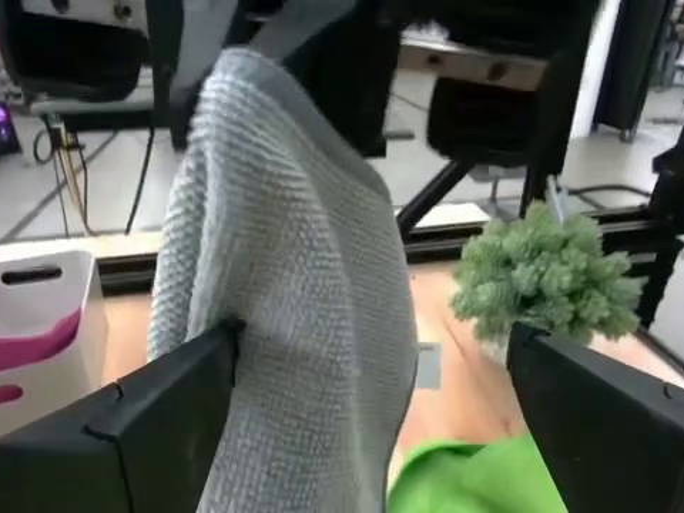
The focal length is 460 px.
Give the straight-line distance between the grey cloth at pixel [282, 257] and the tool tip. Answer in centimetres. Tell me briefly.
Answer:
3 cm in a straight line.
